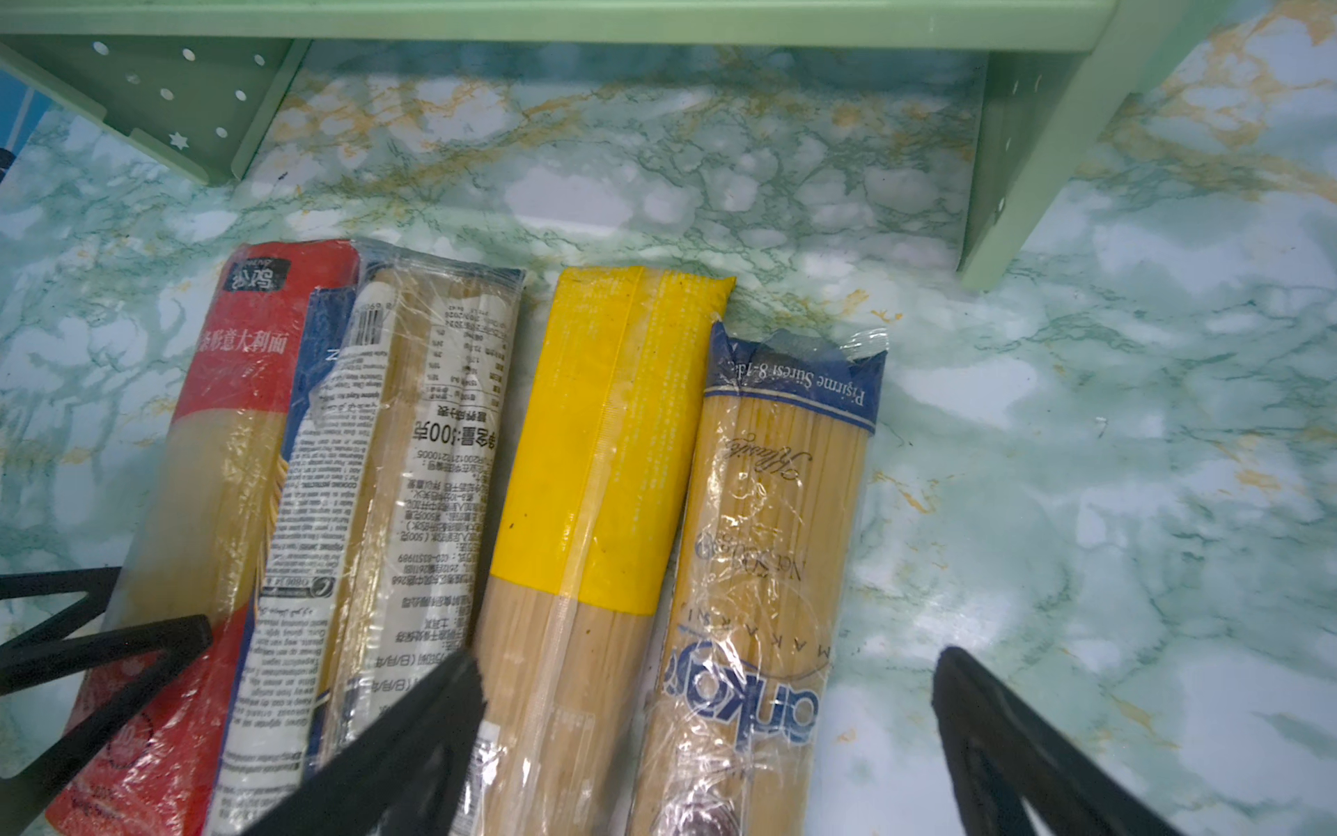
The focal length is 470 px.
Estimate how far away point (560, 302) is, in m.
0.227
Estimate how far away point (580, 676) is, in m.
0.172
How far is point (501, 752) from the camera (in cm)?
17.1
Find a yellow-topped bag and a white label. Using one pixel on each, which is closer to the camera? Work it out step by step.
Yellow-topped bag: pixel (596, 489), depth: about 19.1 cm
White label: pixel (262, 768), depth: about 15.5 cm
Comparison: 15.5 < 19.1
Answer: white label
